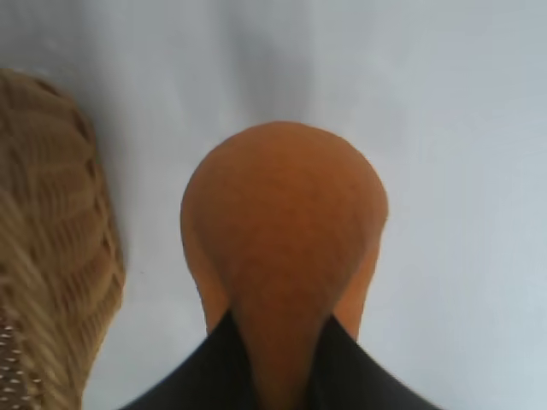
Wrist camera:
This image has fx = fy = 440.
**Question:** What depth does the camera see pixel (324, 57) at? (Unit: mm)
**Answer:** about 197 millimeters

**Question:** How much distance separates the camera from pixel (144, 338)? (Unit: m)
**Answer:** about 0.269 meters

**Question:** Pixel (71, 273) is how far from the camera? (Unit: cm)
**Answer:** about 18.7 centimeters

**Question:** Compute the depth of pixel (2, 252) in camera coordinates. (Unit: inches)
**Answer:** about 5.9 inches

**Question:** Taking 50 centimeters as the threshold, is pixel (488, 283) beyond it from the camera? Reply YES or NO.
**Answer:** NO

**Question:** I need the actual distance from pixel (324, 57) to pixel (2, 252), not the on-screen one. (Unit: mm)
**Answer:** about 147 millimeters

